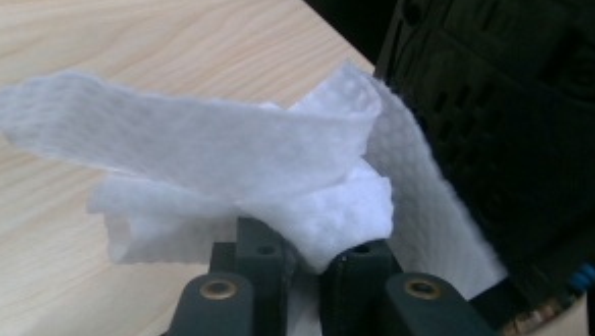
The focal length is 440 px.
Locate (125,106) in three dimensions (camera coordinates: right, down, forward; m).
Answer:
(-0.035, -0.012, 0.086)

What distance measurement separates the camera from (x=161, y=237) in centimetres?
9.8

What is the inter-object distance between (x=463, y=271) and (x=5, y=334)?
0.136m

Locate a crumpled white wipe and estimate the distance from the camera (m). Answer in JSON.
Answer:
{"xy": [229, 155], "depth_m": 0.089}

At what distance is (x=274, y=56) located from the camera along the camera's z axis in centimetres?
34.2

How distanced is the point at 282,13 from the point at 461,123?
0.339 m

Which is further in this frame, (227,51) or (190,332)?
(227,51)

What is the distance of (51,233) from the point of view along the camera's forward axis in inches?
6.24

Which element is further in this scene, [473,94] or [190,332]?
[473,94]

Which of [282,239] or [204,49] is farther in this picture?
[204,49]

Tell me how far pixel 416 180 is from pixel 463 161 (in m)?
0.011

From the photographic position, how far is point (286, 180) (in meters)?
0.089

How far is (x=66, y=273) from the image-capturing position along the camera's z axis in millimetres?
152

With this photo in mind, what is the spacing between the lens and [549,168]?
73 mm

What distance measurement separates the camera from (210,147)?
8.9 centimetres

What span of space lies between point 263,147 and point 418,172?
0.033 m

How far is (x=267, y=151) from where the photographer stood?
0.288 feet

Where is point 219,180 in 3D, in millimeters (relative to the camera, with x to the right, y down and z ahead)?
(-16, 3, 91)
